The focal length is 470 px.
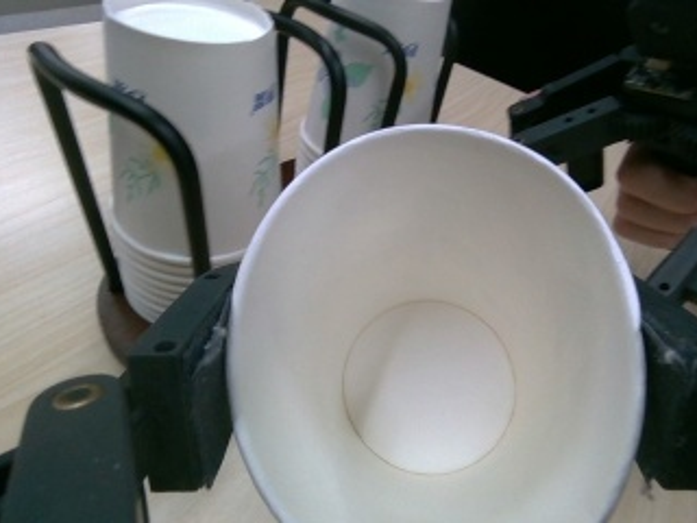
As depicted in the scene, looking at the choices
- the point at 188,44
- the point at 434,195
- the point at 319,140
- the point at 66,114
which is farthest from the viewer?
the point at 319,140

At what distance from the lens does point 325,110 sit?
0.23 m

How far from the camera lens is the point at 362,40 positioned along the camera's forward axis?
0.21 metres

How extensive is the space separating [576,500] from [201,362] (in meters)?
0.06

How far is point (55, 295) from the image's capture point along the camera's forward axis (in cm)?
22.8

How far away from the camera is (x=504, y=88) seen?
55.4 centimetres

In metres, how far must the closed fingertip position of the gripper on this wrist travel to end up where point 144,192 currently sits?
0.11

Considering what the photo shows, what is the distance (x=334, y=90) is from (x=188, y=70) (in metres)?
0.06

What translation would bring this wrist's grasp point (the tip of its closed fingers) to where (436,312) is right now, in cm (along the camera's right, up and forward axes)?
(0.8, -0.7, 0.8)

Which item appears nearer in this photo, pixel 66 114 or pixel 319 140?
pixel 66 114

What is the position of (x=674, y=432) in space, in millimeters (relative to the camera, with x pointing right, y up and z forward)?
(48, -25, 67)

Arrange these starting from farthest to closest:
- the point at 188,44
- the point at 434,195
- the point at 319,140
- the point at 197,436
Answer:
the point at 319,140
the point at 188,44
the point at 434,195
the point at 197,436

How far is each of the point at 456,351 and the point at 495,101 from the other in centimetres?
47.3

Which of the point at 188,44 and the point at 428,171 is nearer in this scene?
the point at 428,171

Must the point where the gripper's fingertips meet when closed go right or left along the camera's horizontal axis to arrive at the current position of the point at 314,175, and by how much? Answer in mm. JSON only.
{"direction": "left", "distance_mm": 20}

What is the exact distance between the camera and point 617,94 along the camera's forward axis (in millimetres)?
209

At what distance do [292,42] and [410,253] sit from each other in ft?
1.57

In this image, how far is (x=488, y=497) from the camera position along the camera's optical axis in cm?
8.5

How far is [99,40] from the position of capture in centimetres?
43.1

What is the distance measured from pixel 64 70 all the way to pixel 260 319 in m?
0.09

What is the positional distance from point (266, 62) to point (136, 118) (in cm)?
5.4

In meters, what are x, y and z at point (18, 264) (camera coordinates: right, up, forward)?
(-0.163, -0.002, 0.237)

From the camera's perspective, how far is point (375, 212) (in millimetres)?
96

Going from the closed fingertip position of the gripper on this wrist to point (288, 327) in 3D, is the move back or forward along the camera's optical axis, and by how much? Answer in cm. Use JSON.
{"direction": "back", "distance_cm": 2.0}

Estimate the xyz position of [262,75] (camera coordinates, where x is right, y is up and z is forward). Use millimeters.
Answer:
(-28, 62, 156)

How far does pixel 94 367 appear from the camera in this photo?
0.20 metres

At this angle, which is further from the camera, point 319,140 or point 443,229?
point 319,140
